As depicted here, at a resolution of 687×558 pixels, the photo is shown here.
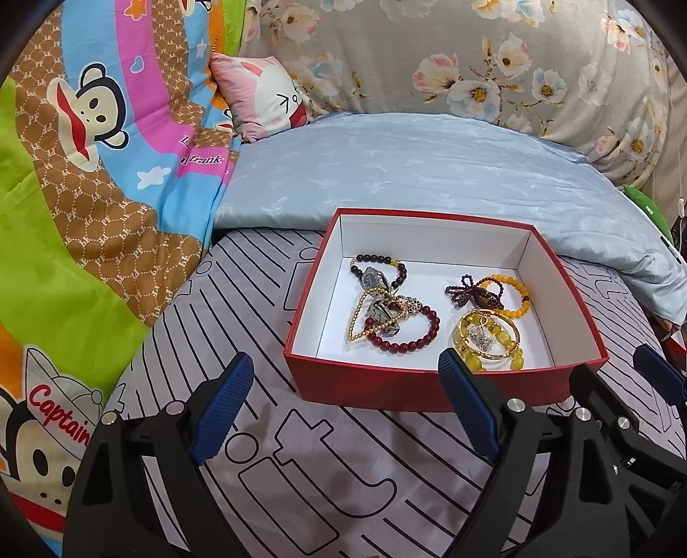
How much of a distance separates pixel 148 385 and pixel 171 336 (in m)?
0.059

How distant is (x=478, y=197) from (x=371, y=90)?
773mm

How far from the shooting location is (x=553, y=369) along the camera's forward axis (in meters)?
0.116

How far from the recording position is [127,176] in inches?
11.54

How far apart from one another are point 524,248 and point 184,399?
1.267 ft

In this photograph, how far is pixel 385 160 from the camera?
48.3 centimetres

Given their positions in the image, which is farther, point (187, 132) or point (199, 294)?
point (187, 132)

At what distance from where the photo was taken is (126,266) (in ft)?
0.894

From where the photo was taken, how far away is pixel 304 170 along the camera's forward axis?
45.0 centimetres

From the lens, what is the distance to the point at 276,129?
745 millimetres

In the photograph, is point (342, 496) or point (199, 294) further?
point (199, 294)

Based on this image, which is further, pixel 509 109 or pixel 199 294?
pixel 509 109

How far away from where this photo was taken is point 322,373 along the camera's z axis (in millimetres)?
146

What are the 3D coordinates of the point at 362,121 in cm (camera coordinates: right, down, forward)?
(6.7, -55.5, 81.1)

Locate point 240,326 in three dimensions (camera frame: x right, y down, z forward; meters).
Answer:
(-0.100, 0.046, 0.240)

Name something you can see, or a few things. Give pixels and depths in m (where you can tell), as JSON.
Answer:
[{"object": "darker bead bracelet", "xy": [377, 268]}, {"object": "dark red bead bracelet", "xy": [407, 333]}, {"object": "red box", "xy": [401, 387], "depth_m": 0.144}, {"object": "cartoon monkey blanket", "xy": [99, 129]}, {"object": "gold bangle", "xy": [489, 339]}, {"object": "gold chain", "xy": [358, 318]}]

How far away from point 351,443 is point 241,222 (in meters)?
0.317

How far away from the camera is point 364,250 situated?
30.3cm
